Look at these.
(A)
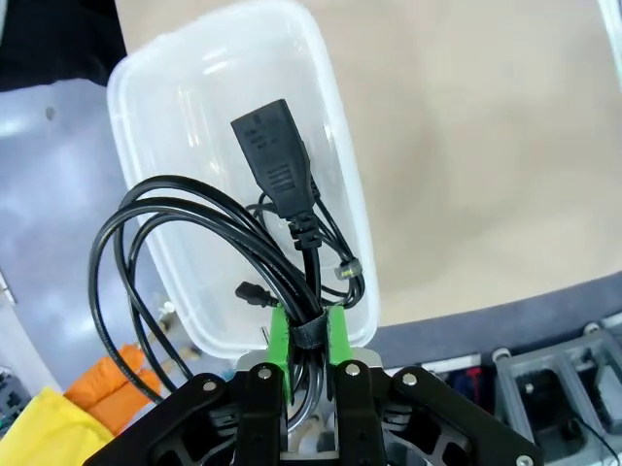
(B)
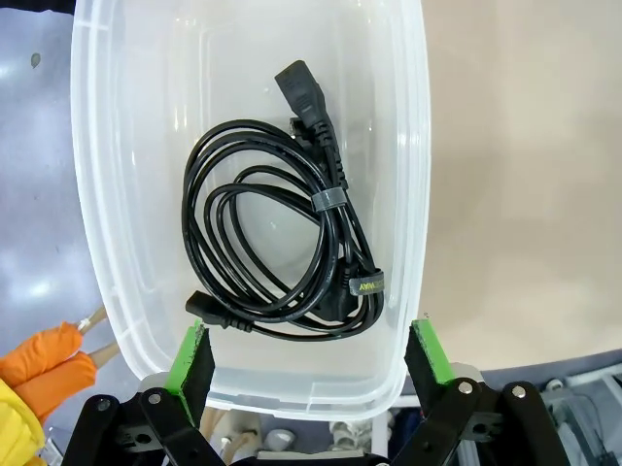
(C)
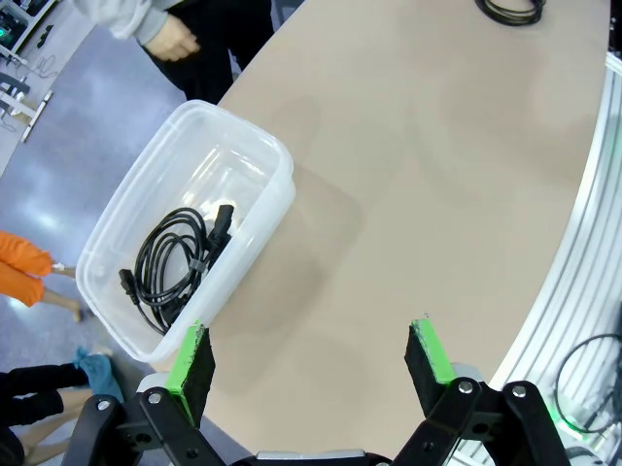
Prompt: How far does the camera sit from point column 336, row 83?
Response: Its depth is about 54.1cm.

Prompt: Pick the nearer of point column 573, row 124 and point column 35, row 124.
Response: Point column 573, row 124 is nearer.

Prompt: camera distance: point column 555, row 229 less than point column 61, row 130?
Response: Yes

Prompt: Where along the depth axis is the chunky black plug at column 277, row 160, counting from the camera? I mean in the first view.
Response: Maybe 13.2cm.

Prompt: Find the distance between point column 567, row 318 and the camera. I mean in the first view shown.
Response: Somewhere near 127.8cm.

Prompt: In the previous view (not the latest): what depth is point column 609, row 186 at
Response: Looks like 24.7cm.

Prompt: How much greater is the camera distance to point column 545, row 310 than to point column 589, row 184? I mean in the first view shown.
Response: Approximately 95.7cm.

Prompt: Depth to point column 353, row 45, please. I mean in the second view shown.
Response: About 24.5cm from the camera.

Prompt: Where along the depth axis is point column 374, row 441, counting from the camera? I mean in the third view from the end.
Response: 7.5cm, roughly.

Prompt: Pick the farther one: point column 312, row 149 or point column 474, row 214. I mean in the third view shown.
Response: Point column 312, row 149, it's more distant.

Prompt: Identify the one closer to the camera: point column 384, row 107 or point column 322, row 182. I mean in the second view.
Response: Point column 322, row 182, by the look of it.

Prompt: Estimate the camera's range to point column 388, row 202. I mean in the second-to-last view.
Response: Roughly 28.5cm.

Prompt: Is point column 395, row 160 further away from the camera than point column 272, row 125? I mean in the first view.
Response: Yes

